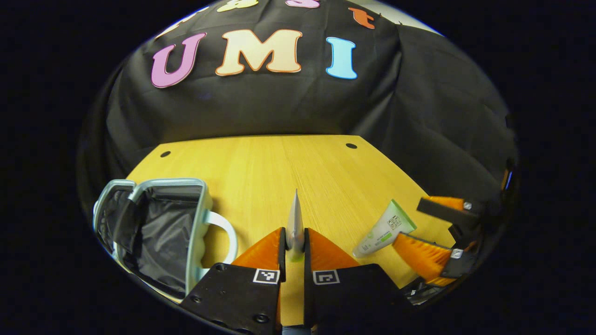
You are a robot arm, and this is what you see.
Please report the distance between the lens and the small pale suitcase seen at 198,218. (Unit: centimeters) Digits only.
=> 19.4
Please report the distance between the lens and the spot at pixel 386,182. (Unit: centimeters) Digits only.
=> 42.0
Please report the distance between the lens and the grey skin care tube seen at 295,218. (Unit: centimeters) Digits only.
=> 11.1
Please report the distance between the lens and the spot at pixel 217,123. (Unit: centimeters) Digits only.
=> 53.9
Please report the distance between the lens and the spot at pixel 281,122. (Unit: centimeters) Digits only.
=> 60.6
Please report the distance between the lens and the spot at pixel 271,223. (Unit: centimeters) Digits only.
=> 27.9
